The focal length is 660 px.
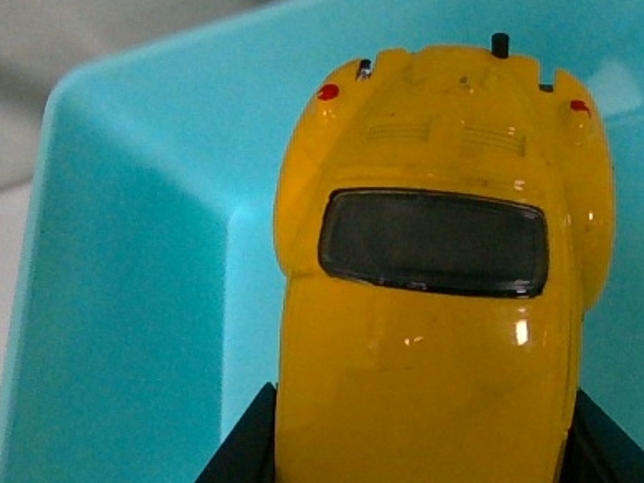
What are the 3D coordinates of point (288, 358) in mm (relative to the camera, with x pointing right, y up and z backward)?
(-4, -14, -79)

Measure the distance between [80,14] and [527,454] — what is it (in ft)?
0.735

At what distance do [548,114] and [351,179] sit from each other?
0.028m

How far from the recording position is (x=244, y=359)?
0.893 feet

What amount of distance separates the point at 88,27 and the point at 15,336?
0.394 ft

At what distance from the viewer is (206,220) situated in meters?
0.282

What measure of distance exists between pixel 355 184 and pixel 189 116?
0.543ft

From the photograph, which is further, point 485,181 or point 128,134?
point 128,134

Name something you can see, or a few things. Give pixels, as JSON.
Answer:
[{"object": "bin", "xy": [115, 338]}]

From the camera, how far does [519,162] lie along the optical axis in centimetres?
7.8

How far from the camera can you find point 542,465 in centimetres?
7.4

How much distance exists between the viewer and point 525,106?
8.3 cm

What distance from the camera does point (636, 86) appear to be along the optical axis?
0.225 metres

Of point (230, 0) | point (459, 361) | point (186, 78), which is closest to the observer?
point (459, 361)

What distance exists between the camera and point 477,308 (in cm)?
7.3

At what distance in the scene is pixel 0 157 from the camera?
33.9 cm

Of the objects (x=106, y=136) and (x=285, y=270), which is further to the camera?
(x=106, y=136)

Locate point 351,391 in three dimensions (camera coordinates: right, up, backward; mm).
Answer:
(3, -17, -76)
